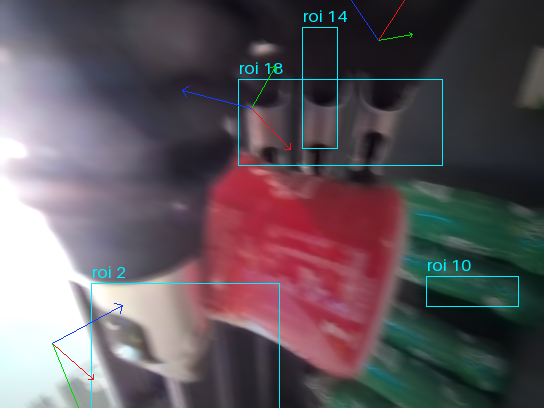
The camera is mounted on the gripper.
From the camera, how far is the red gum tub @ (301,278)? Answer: 83 mm
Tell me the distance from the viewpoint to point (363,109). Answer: 110 mm
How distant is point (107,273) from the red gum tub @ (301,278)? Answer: 49 mm
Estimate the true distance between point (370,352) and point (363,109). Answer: 82 mm
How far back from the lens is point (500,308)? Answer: 325 mm
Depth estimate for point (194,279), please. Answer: 71 mm
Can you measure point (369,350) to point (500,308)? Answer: 340 mm
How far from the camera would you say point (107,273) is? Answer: 61 mm
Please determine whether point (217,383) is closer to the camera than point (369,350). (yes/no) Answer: No
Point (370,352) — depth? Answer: 82 mm
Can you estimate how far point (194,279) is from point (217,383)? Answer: 582 mm
